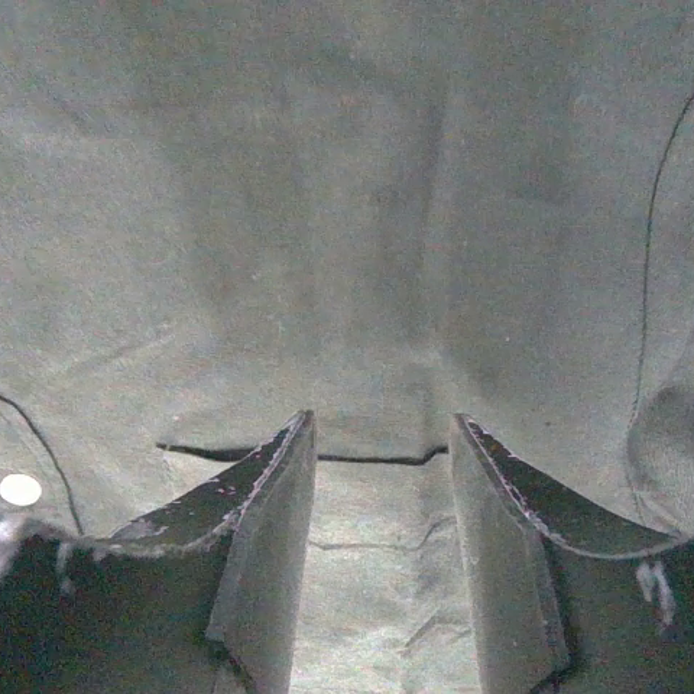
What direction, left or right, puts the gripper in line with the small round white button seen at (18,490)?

Left

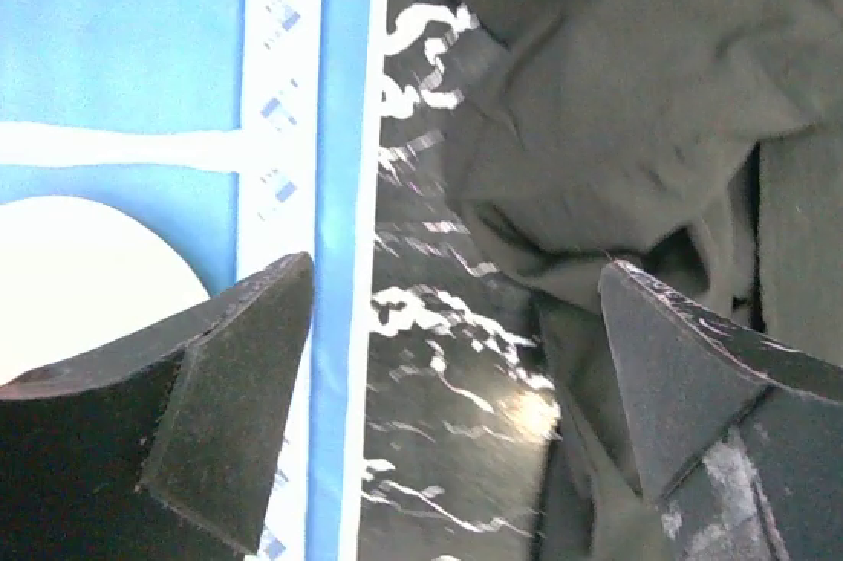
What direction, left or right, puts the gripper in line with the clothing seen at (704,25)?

Right

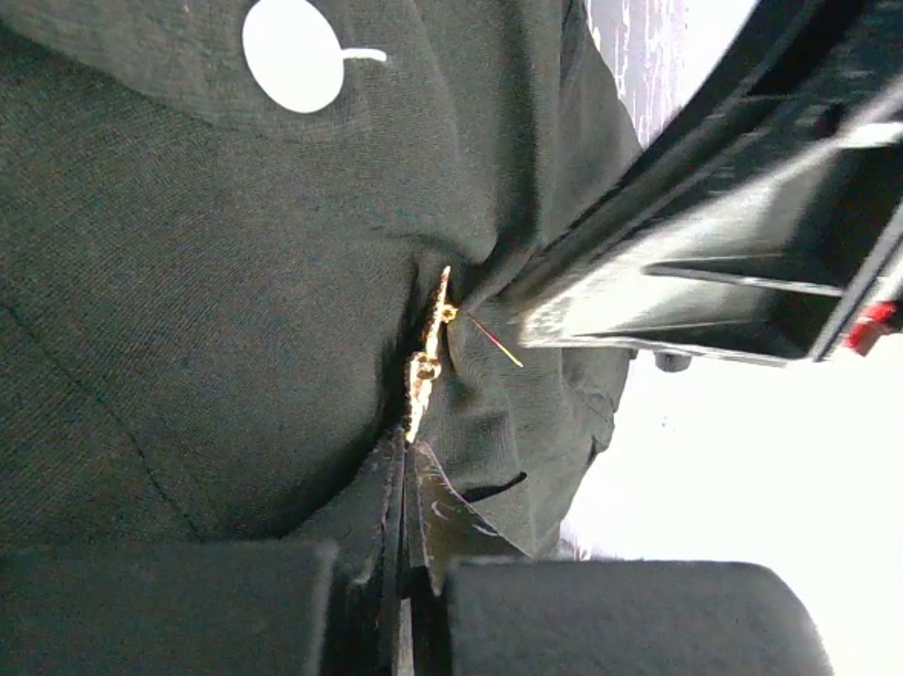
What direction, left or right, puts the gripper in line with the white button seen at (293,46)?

Left

